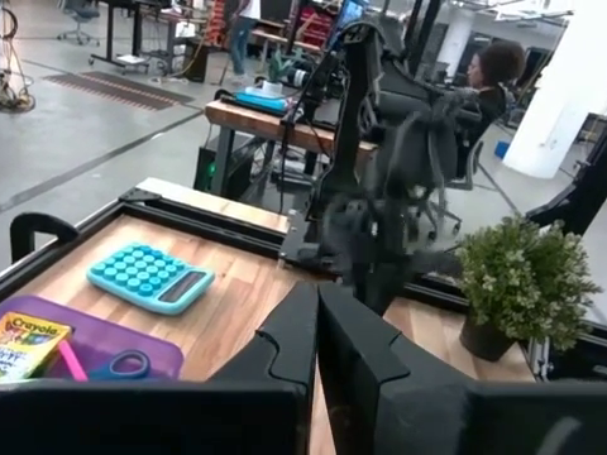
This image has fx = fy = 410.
Prompt: Let me know the depth of the spot at (118, 101).
Response: approximately 456 centimeters

Prompt: Distance of the spot at (550, 156) from the lens?
Response: approximately 491 centimeters

Prompt: Which one is farther, camera-wise: the spot at (65, 103) or the spot at (533, 350)?
Response: the spot at (65, 103)

Prompt: How much distance separates the camera from the spot at (90, 171)?
Response: approximately 295 centimeters

Prompt: What's the spatial distance between the spot at (567, 135) and the spot at (118, 101)?
Response: approximately 515 centimeters

Prompt: Distance, the spot at (65, 103) to the spot at (79, 243)?
Response: approximately 427 centimeters

